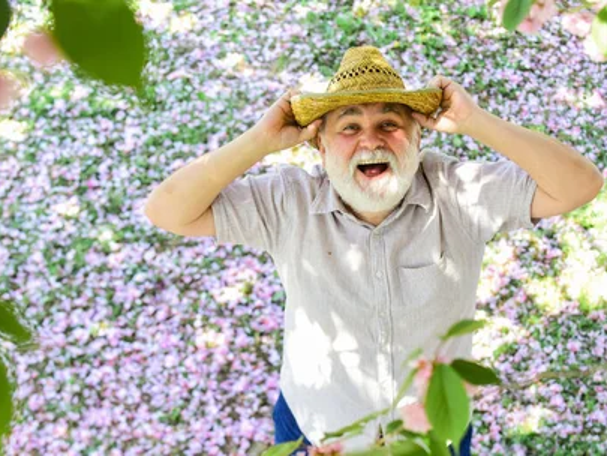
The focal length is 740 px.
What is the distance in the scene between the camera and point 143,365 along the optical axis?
340cm

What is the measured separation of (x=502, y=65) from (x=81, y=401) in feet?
11.0

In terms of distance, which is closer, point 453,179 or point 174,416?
point 453,179

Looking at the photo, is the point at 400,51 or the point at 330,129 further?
the point at 400,51

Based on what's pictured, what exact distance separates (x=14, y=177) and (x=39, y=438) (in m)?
1.65

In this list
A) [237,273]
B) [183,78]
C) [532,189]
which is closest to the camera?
[532,189]

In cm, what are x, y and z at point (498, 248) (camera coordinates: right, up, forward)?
(101, -10, 385)

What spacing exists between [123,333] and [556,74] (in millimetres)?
3238

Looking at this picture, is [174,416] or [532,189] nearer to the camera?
[532,189]

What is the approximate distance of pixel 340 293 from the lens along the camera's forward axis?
1.67 meters

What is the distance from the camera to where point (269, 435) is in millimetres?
3201

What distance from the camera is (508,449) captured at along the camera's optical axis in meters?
3.13

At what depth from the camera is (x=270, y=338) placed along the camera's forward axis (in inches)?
138

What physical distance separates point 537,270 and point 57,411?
240cm

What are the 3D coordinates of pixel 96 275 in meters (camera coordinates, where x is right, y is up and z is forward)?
(-1.05, -0.24, 3.73)

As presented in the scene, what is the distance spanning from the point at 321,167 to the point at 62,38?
154cm

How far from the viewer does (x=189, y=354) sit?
3.44 meters

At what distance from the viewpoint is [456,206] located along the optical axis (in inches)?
65.1

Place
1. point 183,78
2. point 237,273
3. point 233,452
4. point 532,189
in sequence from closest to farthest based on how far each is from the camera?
point 532,189 → point 233,452 → point 237,273 → point 183,78

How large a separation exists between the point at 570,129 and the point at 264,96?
186cm

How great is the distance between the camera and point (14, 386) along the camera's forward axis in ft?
1.19

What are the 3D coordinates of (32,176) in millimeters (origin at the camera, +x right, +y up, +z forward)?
(-1529, 292, 4137)

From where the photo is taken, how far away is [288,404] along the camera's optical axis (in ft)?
6.18
